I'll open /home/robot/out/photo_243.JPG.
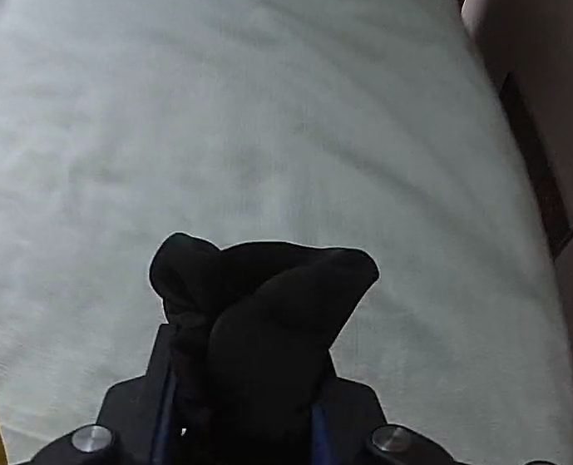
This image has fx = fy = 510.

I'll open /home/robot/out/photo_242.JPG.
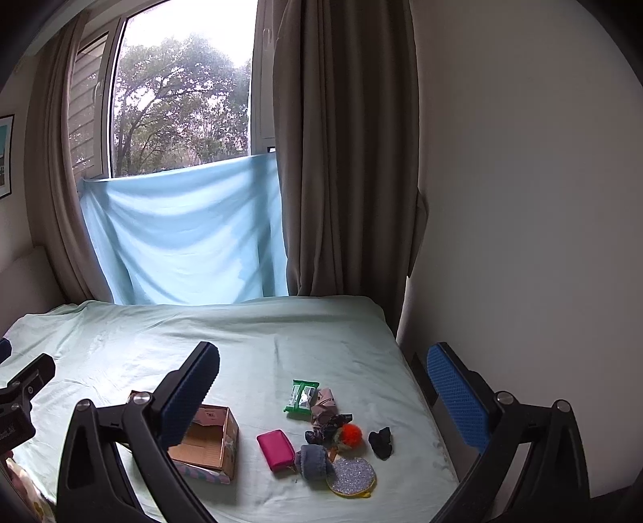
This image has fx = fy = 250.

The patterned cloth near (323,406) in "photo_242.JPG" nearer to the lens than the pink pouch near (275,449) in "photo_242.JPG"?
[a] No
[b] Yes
a
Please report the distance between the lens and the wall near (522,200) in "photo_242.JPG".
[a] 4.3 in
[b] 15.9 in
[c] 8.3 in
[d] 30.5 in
b
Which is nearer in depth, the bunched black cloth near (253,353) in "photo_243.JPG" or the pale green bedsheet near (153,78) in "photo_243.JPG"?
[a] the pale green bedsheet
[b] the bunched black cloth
b
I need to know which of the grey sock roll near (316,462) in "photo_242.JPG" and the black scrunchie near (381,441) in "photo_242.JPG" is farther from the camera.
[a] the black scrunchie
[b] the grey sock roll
a
